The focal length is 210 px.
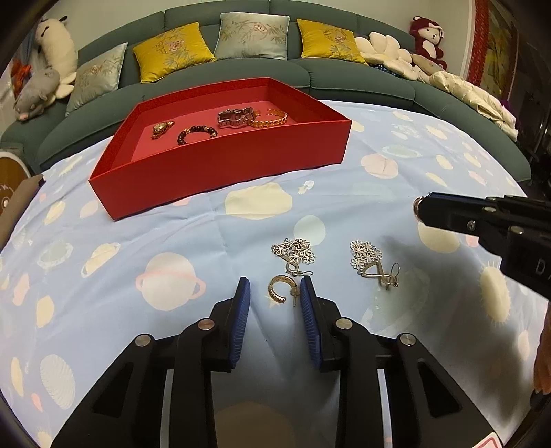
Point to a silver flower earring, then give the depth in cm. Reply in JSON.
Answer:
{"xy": [294, 253], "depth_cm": 14.0}

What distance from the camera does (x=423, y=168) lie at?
0.729 feet

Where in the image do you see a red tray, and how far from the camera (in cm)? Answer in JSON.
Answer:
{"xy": [220, 166], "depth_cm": 16.3}

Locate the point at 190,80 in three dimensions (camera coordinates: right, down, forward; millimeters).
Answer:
(-350, -615, 654)

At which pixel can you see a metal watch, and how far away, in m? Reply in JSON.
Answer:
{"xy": [236, 115], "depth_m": 0.258}

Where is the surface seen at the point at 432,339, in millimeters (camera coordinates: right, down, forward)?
(102, 70, 98)

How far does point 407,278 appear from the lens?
128mm

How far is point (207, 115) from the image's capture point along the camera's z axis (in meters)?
0.297

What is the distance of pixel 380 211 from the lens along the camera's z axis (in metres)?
0.167

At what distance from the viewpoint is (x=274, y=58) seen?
2.907ft

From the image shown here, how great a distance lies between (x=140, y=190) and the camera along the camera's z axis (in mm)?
146

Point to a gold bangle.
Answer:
[269, 119]

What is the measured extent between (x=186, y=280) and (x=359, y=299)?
0.109 m

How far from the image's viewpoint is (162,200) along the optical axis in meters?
0.163

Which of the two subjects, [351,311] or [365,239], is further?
[365,239]

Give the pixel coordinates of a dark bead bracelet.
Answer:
[197, 132]

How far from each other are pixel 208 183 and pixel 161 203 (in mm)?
45

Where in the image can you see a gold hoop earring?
[279,292]

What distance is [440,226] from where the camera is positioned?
94mm

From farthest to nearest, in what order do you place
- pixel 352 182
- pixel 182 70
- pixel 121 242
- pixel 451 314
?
pixel 182 70, pixel 352 182, pixel 121 242, pixel 451 314

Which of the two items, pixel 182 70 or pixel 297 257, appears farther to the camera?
pixel 182 70

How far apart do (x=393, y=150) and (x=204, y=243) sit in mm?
260

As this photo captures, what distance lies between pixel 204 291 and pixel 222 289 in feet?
0.038
